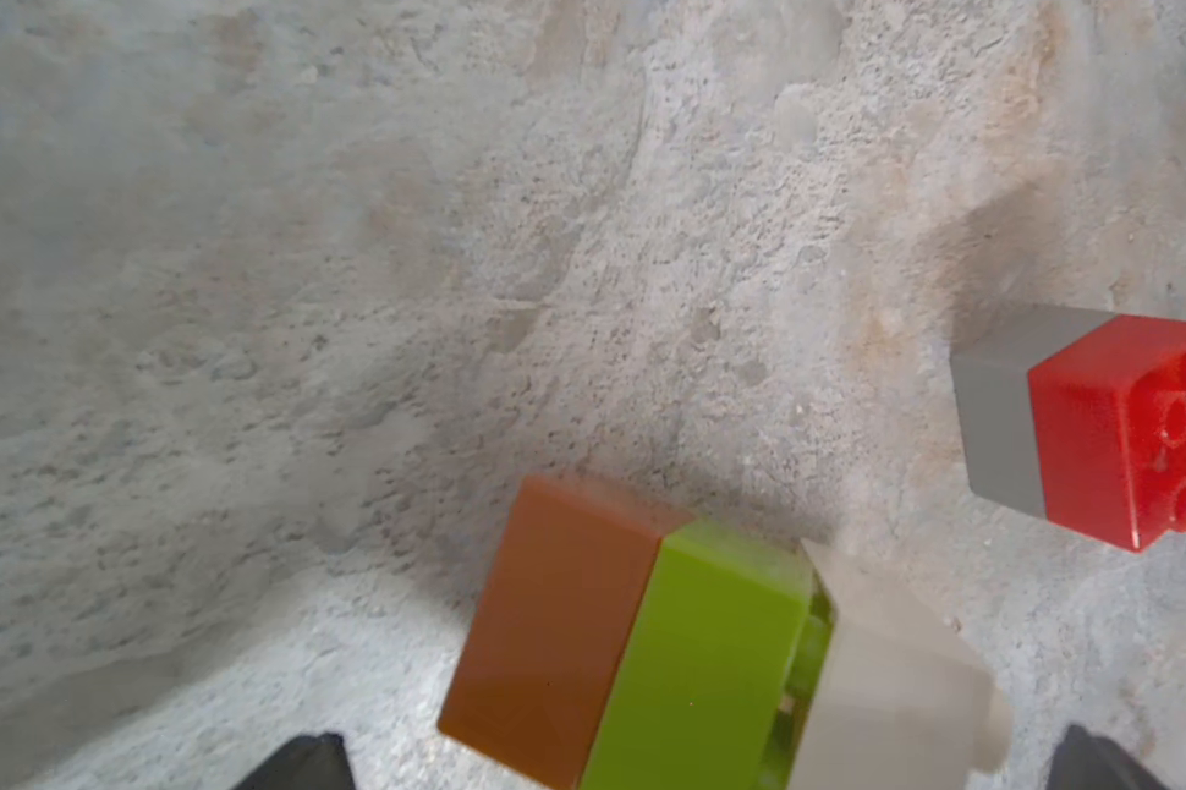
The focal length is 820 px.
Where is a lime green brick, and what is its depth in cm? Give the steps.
Position in the image: (726, 604)
Edges: (619, 665), (778, 718)
Span in pixels = √((778 − 619)² + (718 − 665)²) = 168 px
Actual span ≈ 1.9 cm
Depth = focal length × actual span ÷ span in pixels = 820 × 1.9 ÷ 168 = 9.3 cm
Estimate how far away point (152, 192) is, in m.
0.095
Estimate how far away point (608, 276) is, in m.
0.126
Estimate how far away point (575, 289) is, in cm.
12.3
